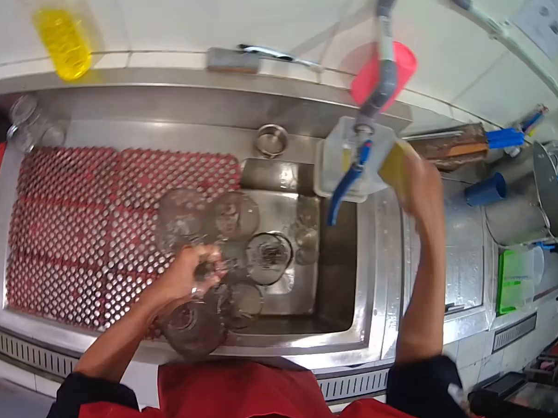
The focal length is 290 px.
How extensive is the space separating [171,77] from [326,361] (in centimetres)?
70.1

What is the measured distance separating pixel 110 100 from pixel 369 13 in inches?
21.86

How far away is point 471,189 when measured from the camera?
77.0cm

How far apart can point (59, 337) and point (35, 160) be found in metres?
0.444

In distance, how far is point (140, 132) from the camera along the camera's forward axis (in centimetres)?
57.8

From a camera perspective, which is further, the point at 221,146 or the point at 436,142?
the point at 436,142

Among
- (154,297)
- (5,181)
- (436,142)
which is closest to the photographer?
(154,297)

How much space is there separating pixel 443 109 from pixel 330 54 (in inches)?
13.67

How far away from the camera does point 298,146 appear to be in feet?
2.352

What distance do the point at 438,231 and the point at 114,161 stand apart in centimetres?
65.0

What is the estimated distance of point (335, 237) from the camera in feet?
2.785

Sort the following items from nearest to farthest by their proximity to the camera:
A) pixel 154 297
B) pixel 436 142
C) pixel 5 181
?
pixel 154 297 → pixel 5 181 → pixel 436 142

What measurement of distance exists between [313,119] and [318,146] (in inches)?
2.64

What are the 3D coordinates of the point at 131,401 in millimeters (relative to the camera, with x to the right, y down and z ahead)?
(-198, 291, 310)

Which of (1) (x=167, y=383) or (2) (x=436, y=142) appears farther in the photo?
(2) (x=436, y=142)

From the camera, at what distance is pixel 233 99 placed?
0.546 m

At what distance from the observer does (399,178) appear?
1.317ft

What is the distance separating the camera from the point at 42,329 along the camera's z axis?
45.6 centimetres

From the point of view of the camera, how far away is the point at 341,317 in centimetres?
76.1

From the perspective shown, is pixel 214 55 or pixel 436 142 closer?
pixel 214 55

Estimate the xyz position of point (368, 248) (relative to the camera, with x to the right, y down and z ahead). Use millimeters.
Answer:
(219, 96, 673)

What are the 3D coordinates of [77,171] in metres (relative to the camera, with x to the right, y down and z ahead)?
(-0.465, -0.086, 0.541)

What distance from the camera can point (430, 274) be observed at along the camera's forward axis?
35.0cm
